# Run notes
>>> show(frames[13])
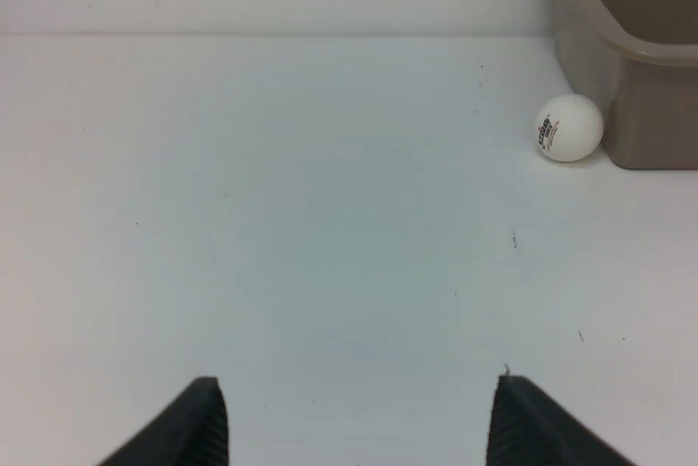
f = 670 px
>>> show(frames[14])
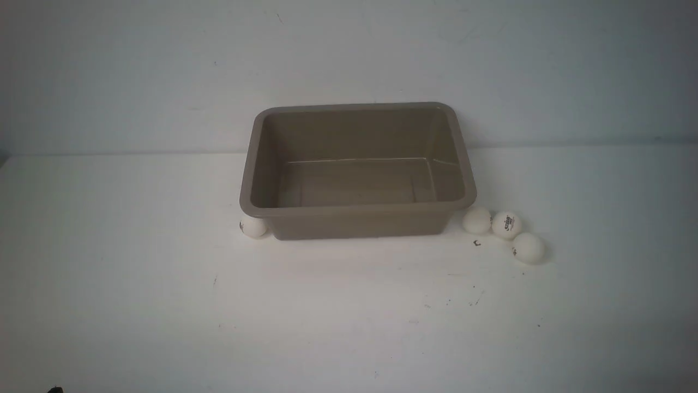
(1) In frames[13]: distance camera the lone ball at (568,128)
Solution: 39.0 cm.
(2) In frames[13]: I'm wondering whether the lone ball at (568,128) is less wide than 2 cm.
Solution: Nope.
